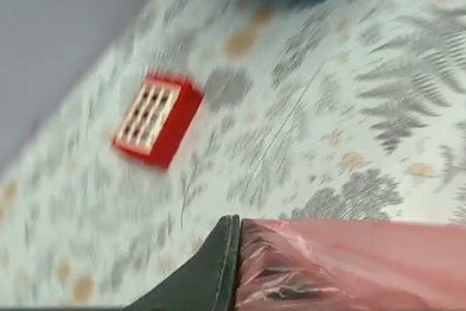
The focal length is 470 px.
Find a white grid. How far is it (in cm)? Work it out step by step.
Pixel: (141, 126)
Opposite edges: (130, 147), (163, 82)
Size in pixels = sqrt((163 - 130)**2 + (147 - 82)**2) = 73 px
Actual size ~ 8.4 cm
Depth = focal length * actual size / size in pixels = 470 * 8.4 / 73 = 54.1 cm
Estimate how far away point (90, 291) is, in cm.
50.7
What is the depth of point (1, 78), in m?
0.567
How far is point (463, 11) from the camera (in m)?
0.433
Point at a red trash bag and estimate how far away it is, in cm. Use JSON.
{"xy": [463, 274], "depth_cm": 35.3}
